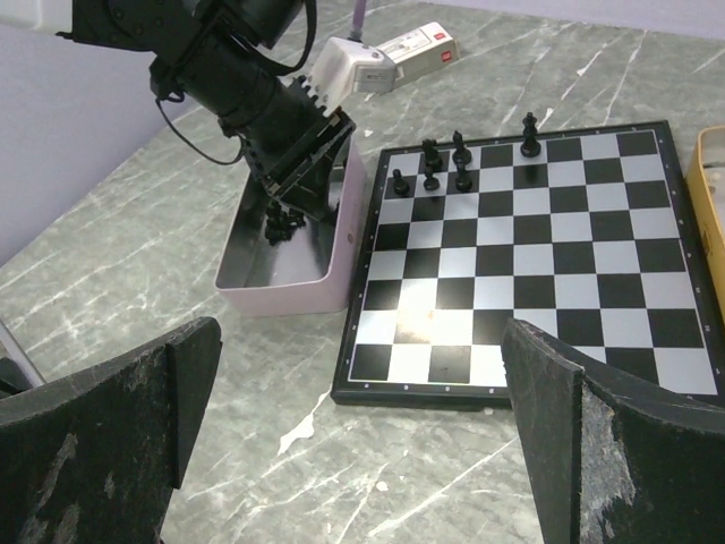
The vector from the surface at x=290, y=237 to the surface at x=446, y=397 has a length of 10 inches.
From the viewpoint of this photo, the surface at x=476, y=297 is 16 inches away.
distance from the surface at x=176, y=457 to the surface at x=680, y=466 is roughly 4 inches
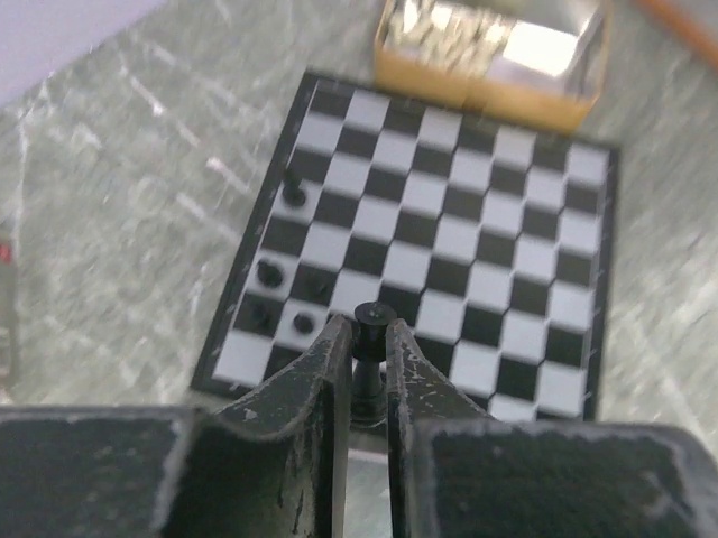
The vector from the surface at x=616, y=181 to the surface at x=98, y=36 has a length of 19 inches.
From the viewpoint of this photo, the surface at x=98, y=36 is 18 inches away.
distance from the surface at x=708, y=30 to the surface at x=469, y=374 is roughly 17 inches
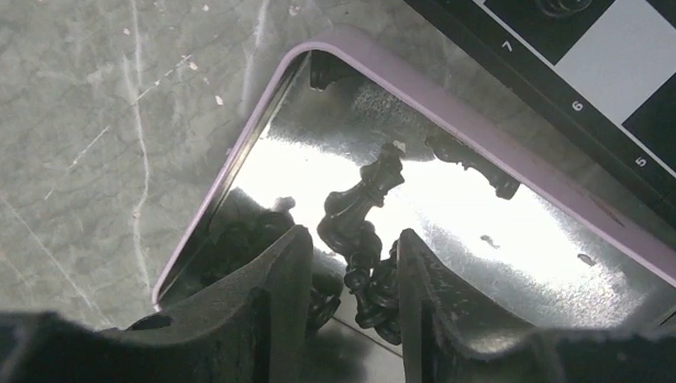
The vector from the surface at x=9, y=198 to the surface at x=202, y=210 has a length of 5 inches.
From the viewpoint of this photo, the surface at x=202, y=210 is 6 inches away.
distance from the surface at x=364, y=161 to the surface at x=544, y=116 is roughly 3 inches
